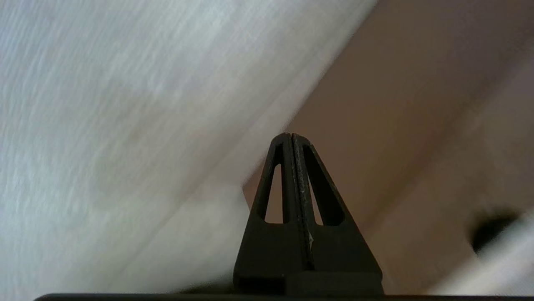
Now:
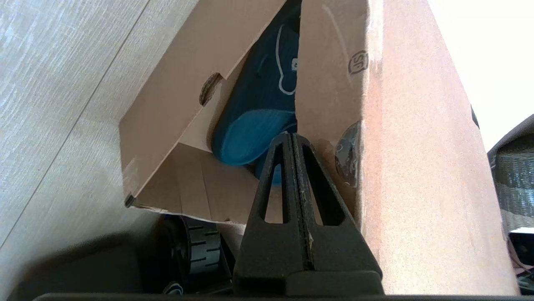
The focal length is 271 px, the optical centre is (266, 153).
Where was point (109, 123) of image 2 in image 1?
[232, 179]
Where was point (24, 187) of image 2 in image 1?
[132, 248]
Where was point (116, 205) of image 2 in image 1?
[213, 257]
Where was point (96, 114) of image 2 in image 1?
[222, 172]
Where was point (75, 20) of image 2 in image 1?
[233, 70]
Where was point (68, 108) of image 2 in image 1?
[195, 168]
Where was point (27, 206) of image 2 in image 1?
[130, 264]
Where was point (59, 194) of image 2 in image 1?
[162, 251]
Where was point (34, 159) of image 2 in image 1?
[147, 222]
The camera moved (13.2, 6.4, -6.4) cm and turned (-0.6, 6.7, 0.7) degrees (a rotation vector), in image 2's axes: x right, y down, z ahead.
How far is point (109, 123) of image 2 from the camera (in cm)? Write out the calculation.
In image 1: (232, 179)
Lens distortion: small
Without the rotation = (232, 179) rotated by (0.6, -6.7, -0.7) degrees = (200, 177)
Shift in x = 200 − 109 = 91 px
Pixels from centre = 200 − 266 = -66 px
Depth = (focal length × move right − pixels from centre × move ahead) / shift = (271 × 13.2 − (-66) × (-6.4)) / 91 = (3577.2 − 422.4) / 91 = 3154.8 / 91 = 34.7 cm
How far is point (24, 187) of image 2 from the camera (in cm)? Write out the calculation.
In image 1: (132, 248)
Lens distortion: small
Without the rotation = (132, 248) rotated by (0.6, -6.7, -0.7) degrees = (92, 253)
Shift in x = 92 − 24 = 68 px
Pixels from centre = 92 − 266 = -174 px
Depth = (focal length × move right − pixels from centre × move ahead) / shift = (271 × 13.2 − (-174) × (-6.4)) / 68 = (3577.2 − 1113.6) / 68 = 2463.6 / 68 = 36.2 cm
